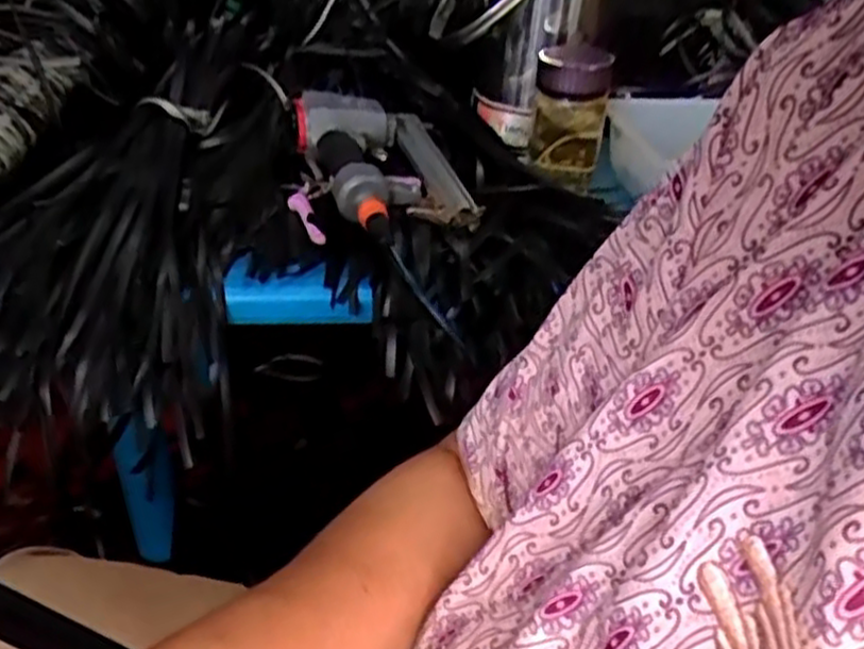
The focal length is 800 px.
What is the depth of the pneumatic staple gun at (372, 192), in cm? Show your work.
Edge pixels: (293, 100), (477, 220)
Physical size ~ 23.1 cm
Size in pixels = sqrt((477 - 293)**2 + (220 - 100)**2) = 220 px
Depth = focal length * physical size / size in pixels = 800 * 23.1 / 220 = 84.0 cm
